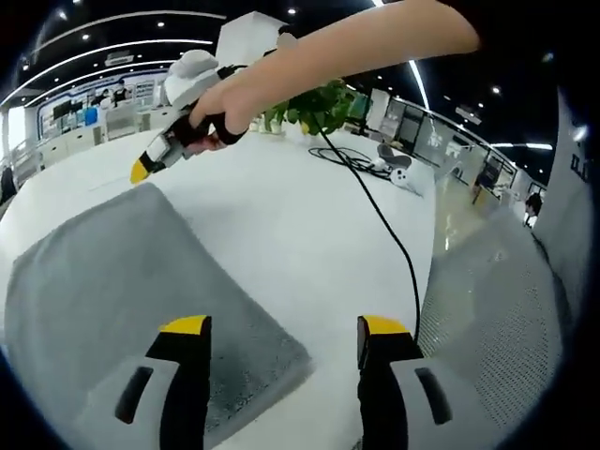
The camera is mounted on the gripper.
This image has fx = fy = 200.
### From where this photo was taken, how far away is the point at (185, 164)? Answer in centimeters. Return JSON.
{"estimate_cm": 40.2}

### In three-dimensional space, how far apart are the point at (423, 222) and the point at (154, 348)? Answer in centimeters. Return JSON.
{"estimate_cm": 49.7}

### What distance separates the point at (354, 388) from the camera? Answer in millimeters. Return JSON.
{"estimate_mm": 116}

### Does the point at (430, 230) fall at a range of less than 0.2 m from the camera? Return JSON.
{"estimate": false}

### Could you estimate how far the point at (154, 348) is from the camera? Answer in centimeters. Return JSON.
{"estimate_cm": 6.0}

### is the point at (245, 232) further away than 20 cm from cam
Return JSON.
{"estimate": true}

